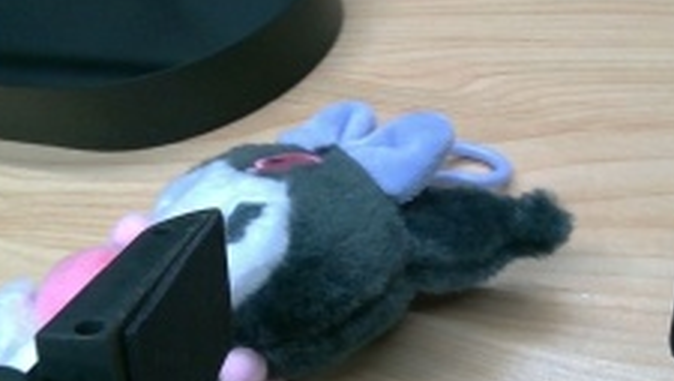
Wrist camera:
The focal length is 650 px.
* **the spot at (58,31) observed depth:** 0.353 metres
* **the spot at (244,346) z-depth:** 0.138 metres
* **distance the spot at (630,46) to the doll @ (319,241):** 0.161 metres
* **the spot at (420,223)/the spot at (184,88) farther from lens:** the spot at (184,88)
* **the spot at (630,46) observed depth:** 0.237 metres
